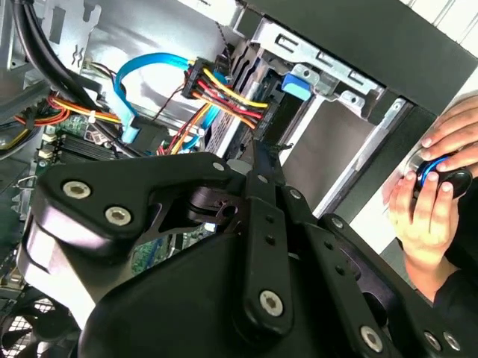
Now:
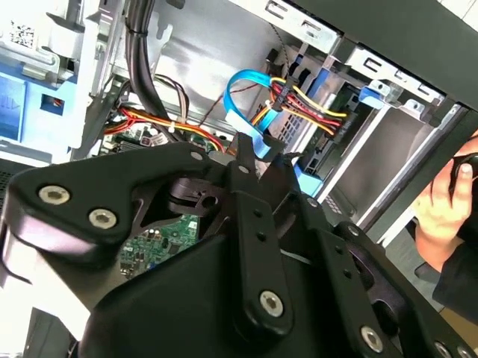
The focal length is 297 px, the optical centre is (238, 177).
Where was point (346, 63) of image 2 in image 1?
[253, 39]
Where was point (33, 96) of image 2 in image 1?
out of view
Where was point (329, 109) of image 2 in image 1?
[252, 99]
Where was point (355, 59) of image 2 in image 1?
[265, 35]
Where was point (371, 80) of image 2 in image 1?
[293, 64]
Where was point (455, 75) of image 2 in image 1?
[390, 62]
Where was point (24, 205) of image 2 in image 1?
on the gripper
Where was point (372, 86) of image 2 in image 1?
[296, 72]
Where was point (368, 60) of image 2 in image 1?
[280, 36]
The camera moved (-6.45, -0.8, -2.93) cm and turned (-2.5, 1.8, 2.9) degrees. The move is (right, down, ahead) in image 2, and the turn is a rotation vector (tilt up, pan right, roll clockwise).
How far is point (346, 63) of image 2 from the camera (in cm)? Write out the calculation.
Match in image 1: (253, 39)
Lens distortion: small
Without the rotation = (253, 39) rotated by (2.5, -1.8, -2.9) degrees = (236, 23)
Disparity in x = 236 - 346 = -110 px
Pixels from centre = 236 - 238 = -2 px
Depth = (focal length * move right - pixels from centre * move ahead) / disparity = (297 * (-6.45) - (-2) * (-2.93)) / (-110) = (-1915.65 - 5.86) / (-110) = -1921.51 / (-110) = 17.5 cm
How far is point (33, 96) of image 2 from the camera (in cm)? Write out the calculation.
Match in image 1: out of view, so can't triangulate
Estimated depth ~ 15.2 cm
